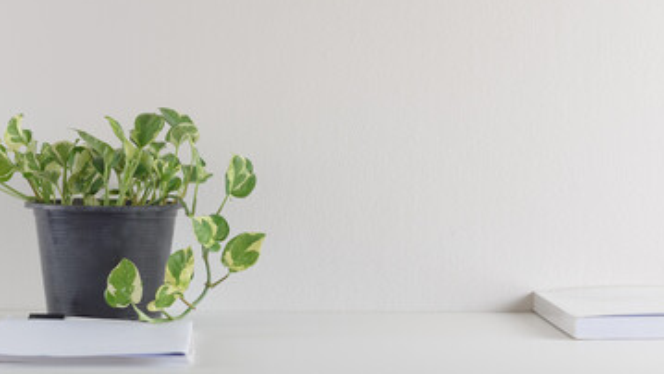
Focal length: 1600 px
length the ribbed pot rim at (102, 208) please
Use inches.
6.2 in
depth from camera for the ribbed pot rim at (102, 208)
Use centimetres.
159.5 cm
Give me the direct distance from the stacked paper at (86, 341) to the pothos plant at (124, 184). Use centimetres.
18.1 cm
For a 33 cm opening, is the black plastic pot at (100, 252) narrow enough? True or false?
true
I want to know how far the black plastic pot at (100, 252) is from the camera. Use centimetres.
160.3 cm
